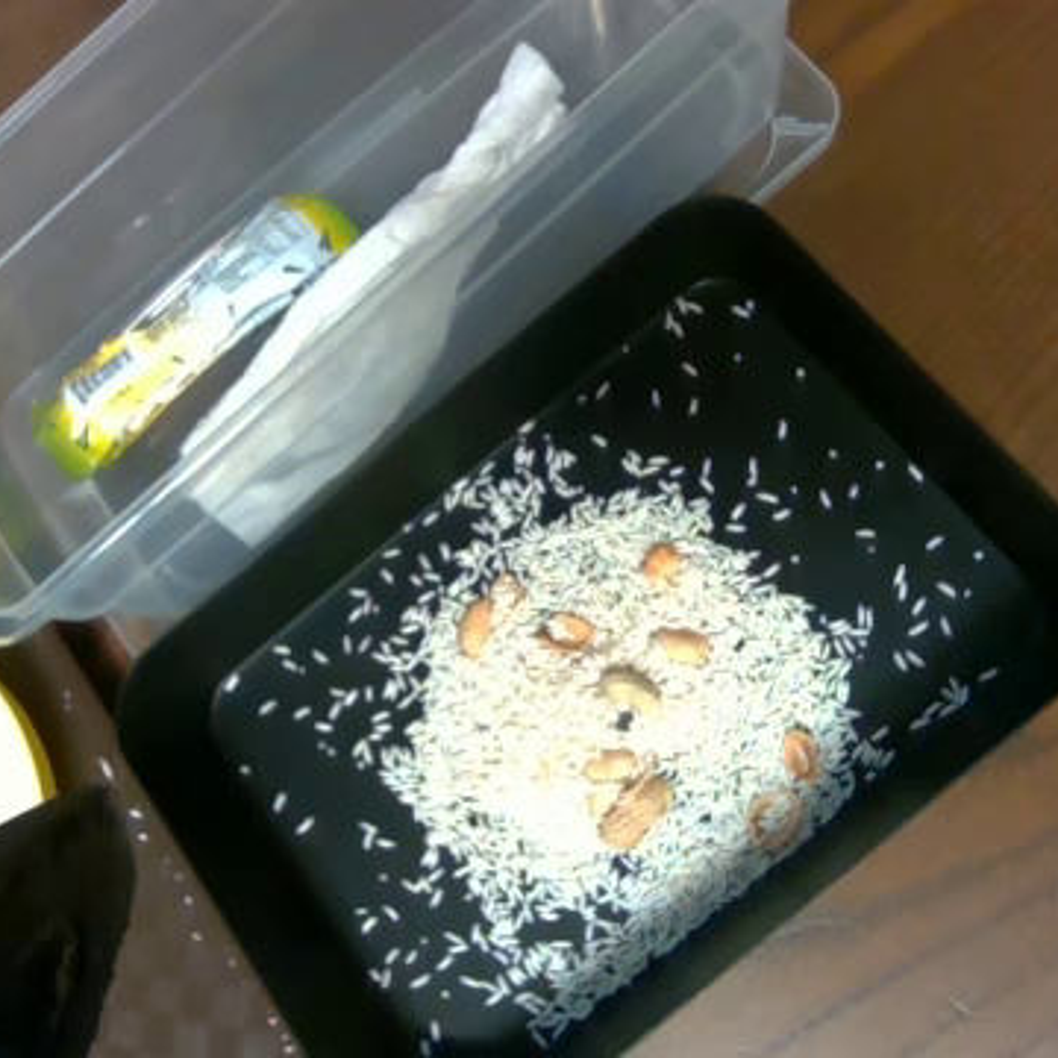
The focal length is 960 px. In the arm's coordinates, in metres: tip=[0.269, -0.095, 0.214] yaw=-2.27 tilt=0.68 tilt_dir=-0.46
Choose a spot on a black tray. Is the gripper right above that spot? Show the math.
Black tray: pixel (709, 321)
Where the gripper would land: (719, 785)
Gap right in the image ~ 0.001 m
Gap up in the image ~ 0.157 m
Image right, in the arm's axes = (cos(yaw), sin(yaw)) = (cos(-2.27), sin(-2.27)) = (-0.644, -0.765)
Image up, in the arm's axes = (-sin(yaw), cos(yaw)) = (0.765, -0.644)
Move = gap right * image right + gap up * image up = 0.001 * (-0.644, -0.765) + 0.157 * (0.765, -0.644) = (0.119, -0.102) m
Goal = tip + move = (0.269, -0.095) + (0.119, -0.102) = (0.388, -0.197) m
Distance to move = sqrt(0.119**2 + (-0.102)**2) = 0.157 m
Lined up (within 0.02 m)? 0.157 >= 0.02, so no
